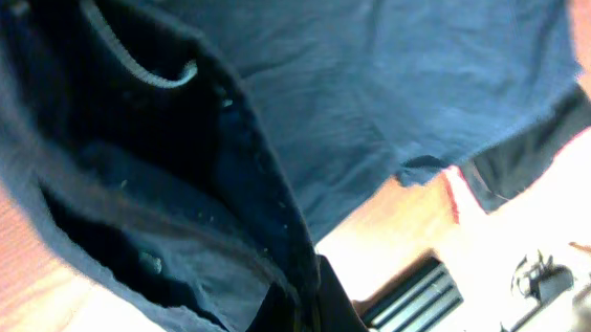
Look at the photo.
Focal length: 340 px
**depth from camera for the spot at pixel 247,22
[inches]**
12.2in

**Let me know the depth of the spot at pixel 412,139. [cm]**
35.7cm

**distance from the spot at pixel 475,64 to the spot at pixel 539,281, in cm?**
155.8cm

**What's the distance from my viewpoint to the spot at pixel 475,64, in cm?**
35.0cm

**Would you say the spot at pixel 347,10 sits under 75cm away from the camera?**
yes

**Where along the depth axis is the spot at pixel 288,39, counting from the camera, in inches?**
12.5in

